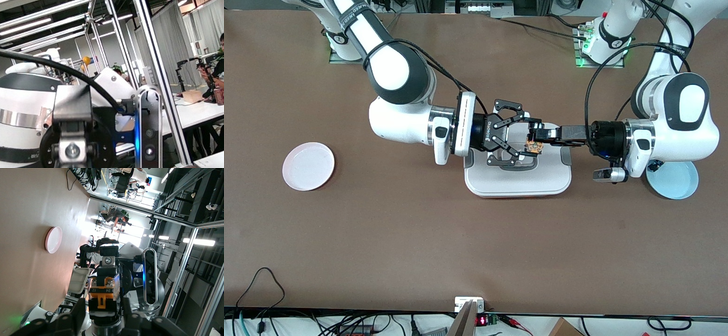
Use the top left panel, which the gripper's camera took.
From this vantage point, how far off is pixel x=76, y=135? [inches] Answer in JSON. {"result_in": 6.3}
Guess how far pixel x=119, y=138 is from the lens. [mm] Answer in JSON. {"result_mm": 237}
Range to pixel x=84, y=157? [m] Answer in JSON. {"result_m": 0.156}
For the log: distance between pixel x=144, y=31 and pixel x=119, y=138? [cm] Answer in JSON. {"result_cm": 100.2}
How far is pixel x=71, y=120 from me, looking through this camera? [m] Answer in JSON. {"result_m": 0.161}
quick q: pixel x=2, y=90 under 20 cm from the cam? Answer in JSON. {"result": false}
